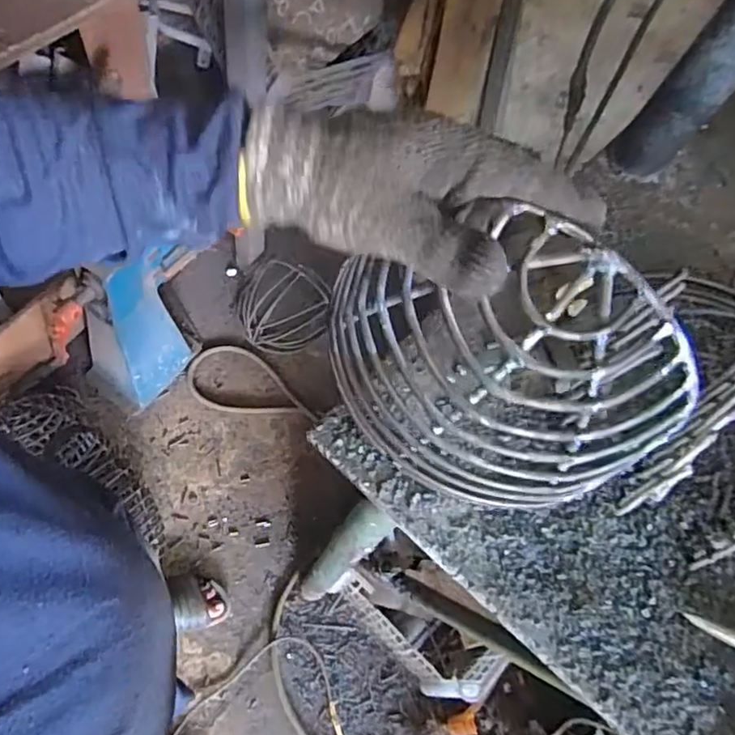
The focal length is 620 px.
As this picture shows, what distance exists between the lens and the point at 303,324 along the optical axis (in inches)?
59.26

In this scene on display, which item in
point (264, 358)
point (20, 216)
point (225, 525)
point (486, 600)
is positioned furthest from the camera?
point (264, 358)

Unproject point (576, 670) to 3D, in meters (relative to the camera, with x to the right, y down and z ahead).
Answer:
(0.132, 0.198, 0.422)

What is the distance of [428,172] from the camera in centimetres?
32.4

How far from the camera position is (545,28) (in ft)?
3.889

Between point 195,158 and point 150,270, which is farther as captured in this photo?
point 150,270

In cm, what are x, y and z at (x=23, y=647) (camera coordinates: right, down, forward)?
(-14.2, 11.5, 23.1)

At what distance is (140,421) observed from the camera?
1.367m

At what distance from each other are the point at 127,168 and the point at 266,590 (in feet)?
3.556

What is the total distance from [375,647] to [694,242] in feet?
3.075

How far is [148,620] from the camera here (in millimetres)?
326

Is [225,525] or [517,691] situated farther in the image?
[225,525]

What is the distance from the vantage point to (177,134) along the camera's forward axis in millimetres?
302

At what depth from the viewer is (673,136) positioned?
0.595 meters

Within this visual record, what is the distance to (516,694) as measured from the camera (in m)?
1.148

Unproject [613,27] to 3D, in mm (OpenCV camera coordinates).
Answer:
(381, -545, 1092)

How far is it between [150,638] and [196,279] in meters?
1.361

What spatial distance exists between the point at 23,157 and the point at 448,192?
216 mm

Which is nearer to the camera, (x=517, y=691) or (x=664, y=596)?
(x=664, y=596)

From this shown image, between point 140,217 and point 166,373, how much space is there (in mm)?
1108

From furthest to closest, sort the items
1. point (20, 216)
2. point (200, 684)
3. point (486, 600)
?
point (200, 684)
point (486, 600)
point (20, 216)

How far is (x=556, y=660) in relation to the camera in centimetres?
42.2

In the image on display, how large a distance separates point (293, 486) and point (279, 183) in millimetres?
1109
